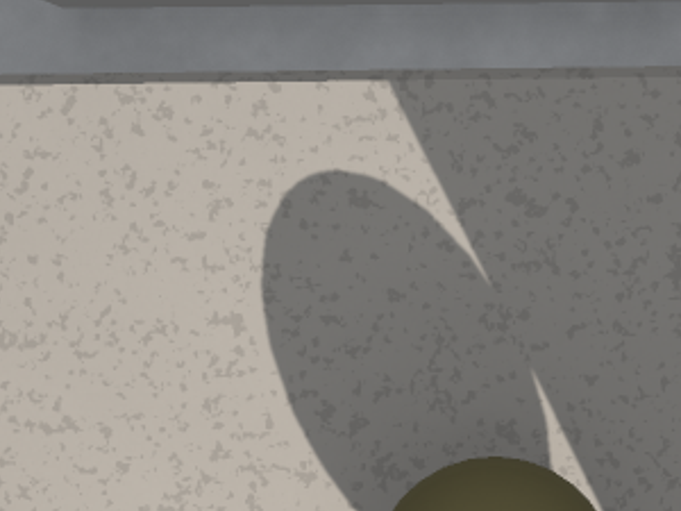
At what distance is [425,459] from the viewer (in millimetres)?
227

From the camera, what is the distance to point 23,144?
0.752 ft

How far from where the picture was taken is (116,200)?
22.8 cm

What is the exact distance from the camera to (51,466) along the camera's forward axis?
0.764 ft

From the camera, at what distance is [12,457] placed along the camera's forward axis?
233mm

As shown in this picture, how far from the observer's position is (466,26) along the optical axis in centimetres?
109.4

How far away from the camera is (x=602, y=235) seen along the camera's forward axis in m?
0.22

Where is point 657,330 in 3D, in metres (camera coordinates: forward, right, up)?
(0.222, 0.055, -0.013)

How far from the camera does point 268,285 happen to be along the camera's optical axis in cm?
22.7

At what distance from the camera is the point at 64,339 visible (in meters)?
0.23
